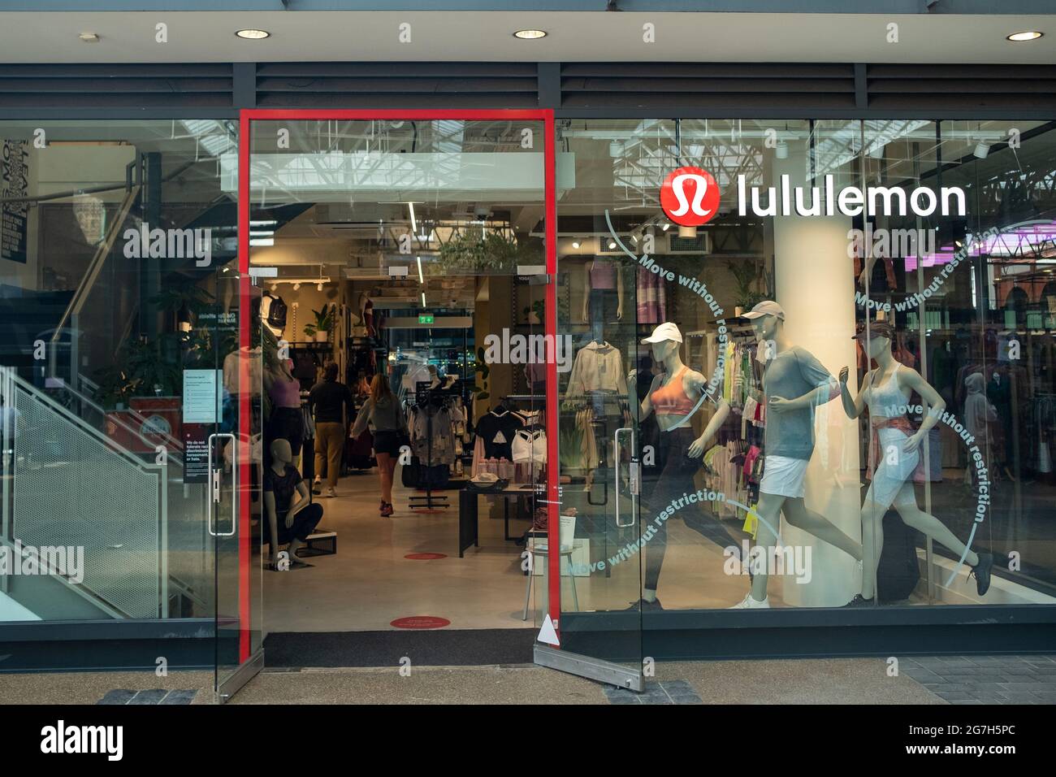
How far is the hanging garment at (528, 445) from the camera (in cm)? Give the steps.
Edges: (511, 447), (546, 447)
True size ≈ 30.5 cm
Size in the image = 546 − 511 = 35 px
Focal length ≈ 990 px
Distance = focal length × true size ÷ size in the image = 990 × 30.5 ÷ 35 = 862.7 cm
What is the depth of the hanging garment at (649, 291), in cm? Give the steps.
Edges: (643, 266), (645, 324)
True size ≈ 32.2 cm
Size in the image = √((645 − 643)² + (324 − 266)²) = 58 px
Distance = focal length × true size ÷ size in the image = 990 × 32.2 ÷ 58 = 549.6 cm
